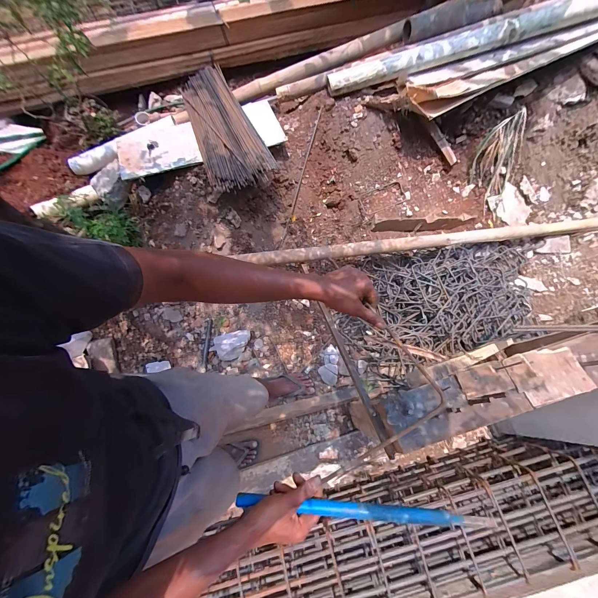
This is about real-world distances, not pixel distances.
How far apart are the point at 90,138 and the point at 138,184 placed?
31.16 inches

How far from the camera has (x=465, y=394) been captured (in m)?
0.653

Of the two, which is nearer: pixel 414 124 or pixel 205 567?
pixel 205 567

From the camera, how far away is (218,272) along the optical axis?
1.427 ft

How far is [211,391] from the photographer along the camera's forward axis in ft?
2.272

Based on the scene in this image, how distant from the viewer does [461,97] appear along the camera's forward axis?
54.11 inches

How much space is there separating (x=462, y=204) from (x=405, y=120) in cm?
60.5

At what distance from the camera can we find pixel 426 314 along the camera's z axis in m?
1.416

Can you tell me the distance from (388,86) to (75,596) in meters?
1.983

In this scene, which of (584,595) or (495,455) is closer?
(584,595)

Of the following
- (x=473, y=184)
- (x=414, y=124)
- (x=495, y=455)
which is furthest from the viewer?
(x=473, y=184)

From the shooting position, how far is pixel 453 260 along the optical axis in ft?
5.082

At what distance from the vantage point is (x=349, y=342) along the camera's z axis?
1.476 metres

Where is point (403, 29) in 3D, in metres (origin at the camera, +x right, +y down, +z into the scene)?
(0.552, -1.419, 1.443)

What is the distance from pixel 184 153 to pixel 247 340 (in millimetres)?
996

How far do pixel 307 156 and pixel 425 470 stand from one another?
1.598 m

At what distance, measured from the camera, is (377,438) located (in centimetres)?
126.7

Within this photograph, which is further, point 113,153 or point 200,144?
point 113,153

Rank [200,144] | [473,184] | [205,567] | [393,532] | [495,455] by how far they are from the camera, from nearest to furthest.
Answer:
[205,567] < [393,532] < [495,455] < [200,144] < [473,184]

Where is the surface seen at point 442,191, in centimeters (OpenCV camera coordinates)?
(86.7, -64.7, 165.7)

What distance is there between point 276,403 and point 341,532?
647mm

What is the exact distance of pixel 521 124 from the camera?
1610 millimetres

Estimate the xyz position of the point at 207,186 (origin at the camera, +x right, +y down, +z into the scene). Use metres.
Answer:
(-0.441, -0.544, 1.326)
